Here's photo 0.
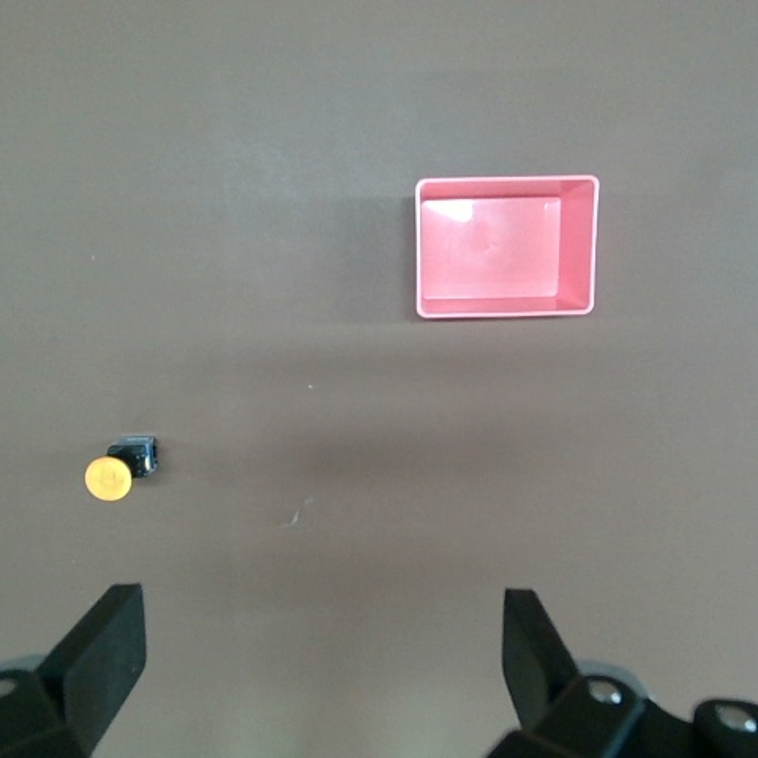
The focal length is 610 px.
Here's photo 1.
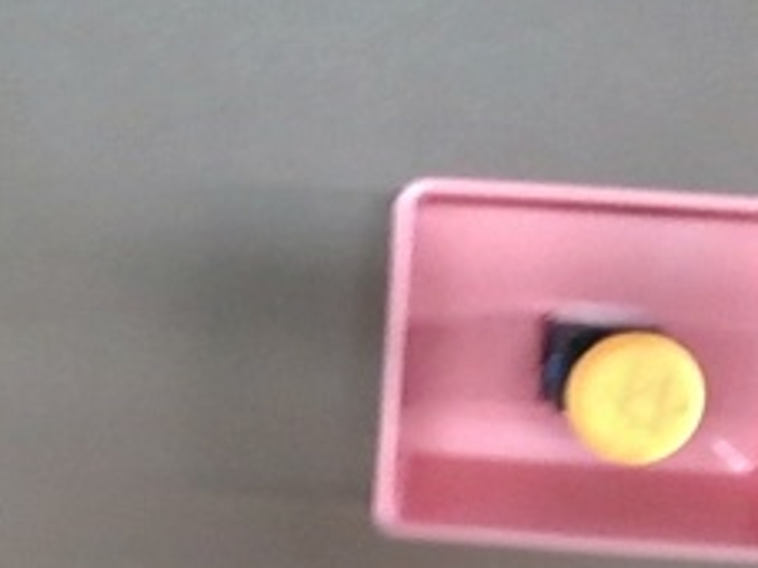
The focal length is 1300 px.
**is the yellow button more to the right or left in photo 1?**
Right

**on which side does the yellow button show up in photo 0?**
Left

